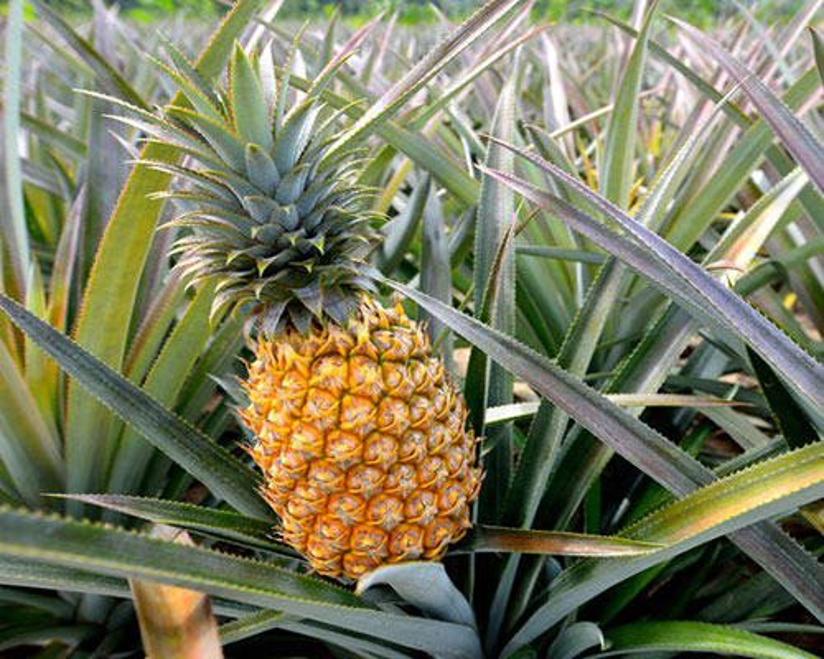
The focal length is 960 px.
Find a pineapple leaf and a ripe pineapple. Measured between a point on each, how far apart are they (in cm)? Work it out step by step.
Pineapple leaf: pixel (191, 518), depth ≈ 55.1 cm
Ripe pineapple: pixel (317, 325), depth ≈ 54.3 cm
Difference across the image ≈ 13.2 cm
Depth difference = 55.1 − 54.3 = 0.8 cm
Straight-line distance = √(difference across the image² + depth difference²) = √(13.2² + 0.8²) = 13.2 cm
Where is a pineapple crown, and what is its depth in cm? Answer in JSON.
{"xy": [264, 193], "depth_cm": 53.4}
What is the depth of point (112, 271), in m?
0.636
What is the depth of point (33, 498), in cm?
71.4
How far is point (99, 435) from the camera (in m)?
0.688
